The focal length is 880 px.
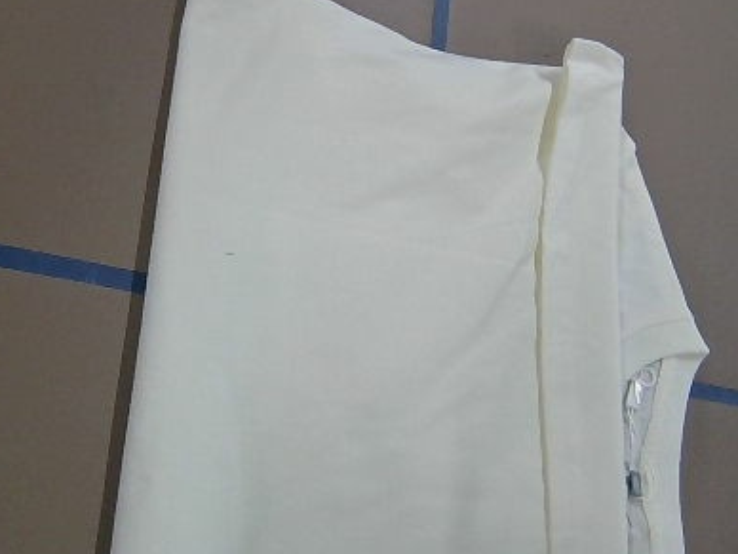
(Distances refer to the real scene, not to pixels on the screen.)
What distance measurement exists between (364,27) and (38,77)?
0.573ft

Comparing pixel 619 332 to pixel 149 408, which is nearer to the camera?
pixel 149 408

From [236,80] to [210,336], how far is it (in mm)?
131

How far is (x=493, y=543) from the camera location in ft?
1.479

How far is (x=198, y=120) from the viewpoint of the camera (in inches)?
16.93

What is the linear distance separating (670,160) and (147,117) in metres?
0.333

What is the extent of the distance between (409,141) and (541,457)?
0.599 feet

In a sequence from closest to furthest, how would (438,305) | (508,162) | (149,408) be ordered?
(149,408) < (438,305) < (508,162)

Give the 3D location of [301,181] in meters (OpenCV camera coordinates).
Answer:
(-0.034, -0.048, 0.449)

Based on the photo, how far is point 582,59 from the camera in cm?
52.7

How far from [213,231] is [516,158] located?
18.6 centimetres

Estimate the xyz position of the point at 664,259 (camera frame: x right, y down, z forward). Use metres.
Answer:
(0.179, -0.010, 0.540)

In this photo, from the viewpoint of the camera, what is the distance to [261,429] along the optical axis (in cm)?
41.1

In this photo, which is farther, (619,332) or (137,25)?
(619,332)

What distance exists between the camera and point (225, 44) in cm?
44.4

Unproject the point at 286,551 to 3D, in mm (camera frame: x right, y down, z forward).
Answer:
(-38, 125, 406)

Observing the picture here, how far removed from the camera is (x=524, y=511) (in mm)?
462

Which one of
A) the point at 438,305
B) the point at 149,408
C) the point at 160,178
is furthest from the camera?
the point at 438,305

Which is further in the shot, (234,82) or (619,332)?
(619,332)

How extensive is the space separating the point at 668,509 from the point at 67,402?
330 mm

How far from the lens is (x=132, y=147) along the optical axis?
16.43 inches

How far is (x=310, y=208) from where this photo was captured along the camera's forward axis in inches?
17.66

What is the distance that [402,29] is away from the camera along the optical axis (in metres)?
0.505
